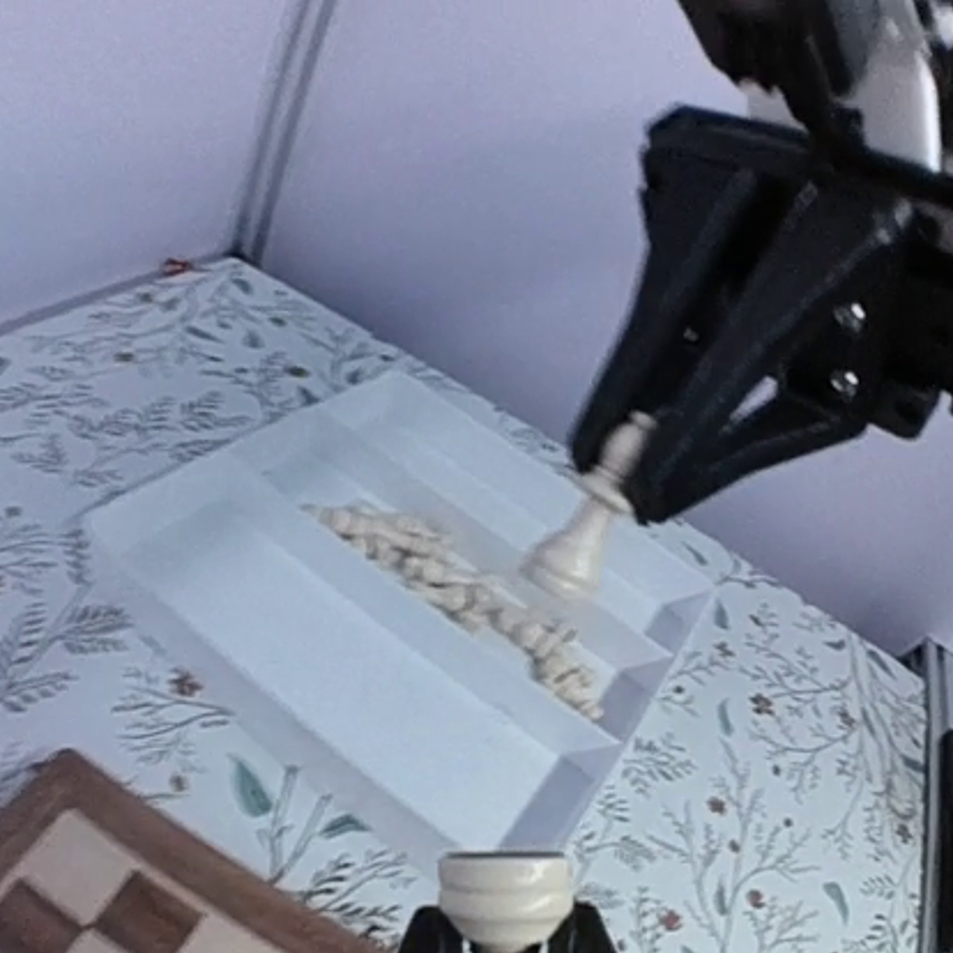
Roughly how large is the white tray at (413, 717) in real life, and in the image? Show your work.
Real size ~ 26.5 cm
Opposite edges: (201, 458), (616, 761)
Apparent size = sqrt((616 - 201)**2 + (761 - 458)**2) = 514 px
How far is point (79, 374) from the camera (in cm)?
46.0
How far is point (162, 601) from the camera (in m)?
0.322
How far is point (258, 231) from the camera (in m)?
0.691
